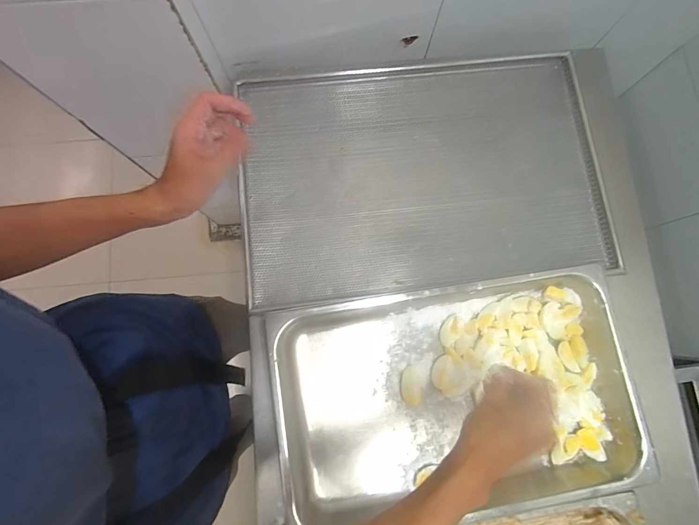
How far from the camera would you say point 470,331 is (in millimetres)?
610

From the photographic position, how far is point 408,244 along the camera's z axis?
24.53 inches

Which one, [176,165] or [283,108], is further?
[283,108]

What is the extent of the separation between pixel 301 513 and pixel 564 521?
1.214ft

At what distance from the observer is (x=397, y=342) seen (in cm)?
59.9

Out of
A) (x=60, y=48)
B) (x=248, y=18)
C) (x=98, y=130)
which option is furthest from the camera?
(x=98, y=130)

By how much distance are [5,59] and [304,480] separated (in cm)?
73.7

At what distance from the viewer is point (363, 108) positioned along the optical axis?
672 millimetres

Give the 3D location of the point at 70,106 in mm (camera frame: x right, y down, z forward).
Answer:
(-488, -273, 650)

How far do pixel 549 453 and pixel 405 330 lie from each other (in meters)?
0.291

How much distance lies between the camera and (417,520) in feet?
1.122

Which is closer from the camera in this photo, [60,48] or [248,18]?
[60,48]

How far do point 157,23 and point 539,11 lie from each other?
0.732 m

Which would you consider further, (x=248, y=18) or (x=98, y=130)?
(x=98, y=130)

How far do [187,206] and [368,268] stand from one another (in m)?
0.302

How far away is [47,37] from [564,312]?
869 millimetres

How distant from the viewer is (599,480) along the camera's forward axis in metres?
0.531

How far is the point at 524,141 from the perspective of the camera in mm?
675

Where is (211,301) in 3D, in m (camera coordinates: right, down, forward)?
(-0.270, 0.076, 0.729)

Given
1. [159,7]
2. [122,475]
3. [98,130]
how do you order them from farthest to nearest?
1. [98,130]
2. [159,7]
3. [122,475]

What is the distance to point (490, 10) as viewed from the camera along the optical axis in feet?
2.481

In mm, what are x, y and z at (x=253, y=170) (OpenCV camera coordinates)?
(-166, -159, 644)

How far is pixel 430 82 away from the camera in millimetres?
675
